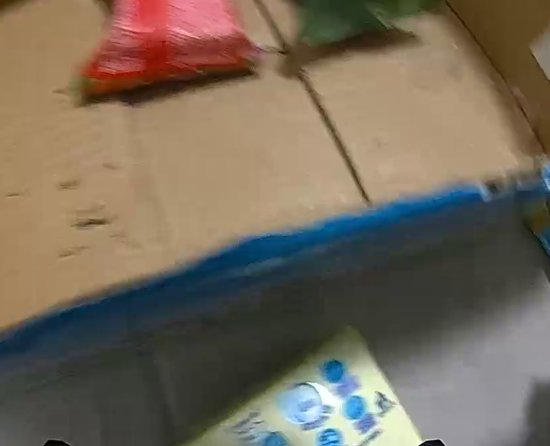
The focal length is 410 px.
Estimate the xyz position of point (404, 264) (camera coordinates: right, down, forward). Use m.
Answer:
(0.046, 0.013, 0.140)

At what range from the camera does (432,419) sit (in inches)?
4.82

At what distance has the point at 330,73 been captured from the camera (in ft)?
0.494

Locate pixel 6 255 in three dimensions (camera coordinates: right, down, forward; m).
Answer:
(-0.094, 0.006, 0.122)

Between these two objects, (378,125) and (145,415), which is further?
(378,125)

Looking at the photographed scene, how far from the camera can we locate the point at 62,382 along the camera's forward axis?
0.116m

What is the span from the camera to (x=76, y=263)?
12.3 cm

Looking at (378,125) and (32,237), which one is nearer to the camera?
(32,237)

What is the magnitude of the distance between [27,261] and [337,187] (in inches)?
4.28

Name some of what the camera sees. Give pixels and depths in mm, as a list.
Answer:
- red packet (166, 25): 136 mm

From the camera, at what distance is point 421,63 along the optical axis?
15.6 cm

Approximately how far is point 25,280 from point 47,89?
0.079 metres

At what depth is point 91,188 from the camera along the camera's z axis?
0.131 metres

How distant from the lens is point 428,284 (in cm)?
13.8

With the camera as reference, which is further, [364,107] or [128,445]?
[364,107]

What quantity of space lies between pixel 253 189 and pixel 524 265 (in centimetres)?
11.1

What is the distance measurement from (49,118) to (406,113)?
0.441ft

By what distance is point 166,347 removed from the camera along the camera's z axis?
12.3 cm
